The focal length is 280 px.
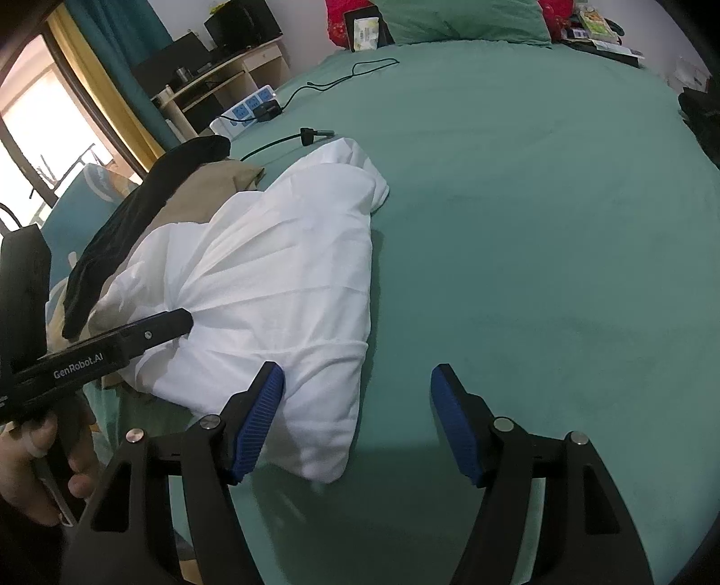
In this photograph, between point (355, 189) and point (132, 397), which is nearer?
point (355, 189)

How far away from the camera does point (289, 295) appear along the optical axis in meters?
0.125

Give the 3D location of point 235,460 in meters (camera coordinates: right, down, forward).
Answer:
(-0.034, 0.045, 0.061)

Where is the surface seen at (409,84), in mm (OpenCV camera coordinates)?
(92, -382, 380)

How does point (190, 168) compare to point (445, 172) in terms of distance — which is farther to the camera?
point (190, 168)

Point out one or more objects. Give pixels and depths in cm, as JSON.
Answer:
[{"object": "green bed", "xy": [540, 225], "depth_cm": 15.4}]

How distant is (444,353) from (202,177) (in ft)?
1.063

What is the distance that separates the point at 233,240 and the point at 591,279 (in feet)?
0.724

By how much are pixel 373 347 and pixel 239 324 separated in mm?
74

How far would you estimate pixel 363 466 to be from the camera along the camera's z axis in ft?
0.378

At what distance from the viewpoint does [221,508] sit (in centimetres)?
4.2

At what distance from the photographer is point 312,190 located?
0.476 feet

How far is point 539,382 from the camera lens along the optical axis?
0.358ft

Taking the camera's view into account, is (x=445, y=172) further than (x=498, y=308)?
Yes

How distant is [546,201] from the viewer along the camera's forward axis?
0.534 ft

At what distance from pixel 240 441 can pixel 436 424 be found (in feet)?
0.291

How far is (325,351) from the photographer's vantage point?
0.114 m

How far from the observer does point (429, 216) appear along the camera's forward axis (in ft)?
0.622
